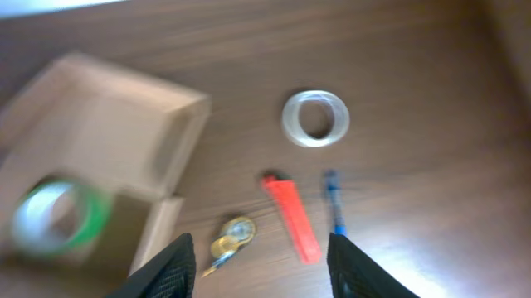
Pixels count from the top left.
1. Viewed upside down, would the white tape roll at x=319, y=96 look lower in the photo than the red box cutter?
Yes
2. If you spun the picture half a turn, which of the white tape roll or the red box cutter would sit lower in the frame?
The white tape roll
